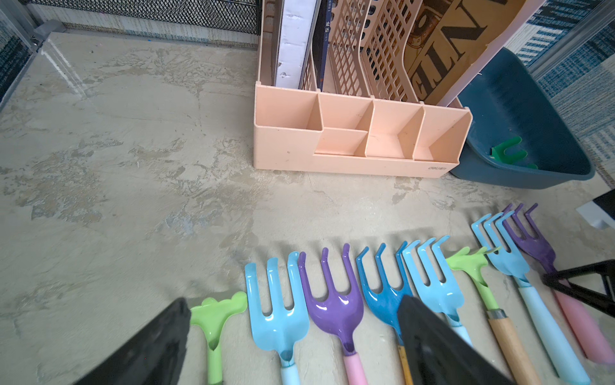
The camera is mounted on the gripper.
TCP line-up move for the pale wooden handle at <515, 355> ... Right: 26.2 centimetres, then down: 19.7 centimetres
forward fingertip travel left to the pale wooden handle at <515, 355> ... 8.3 centimetres
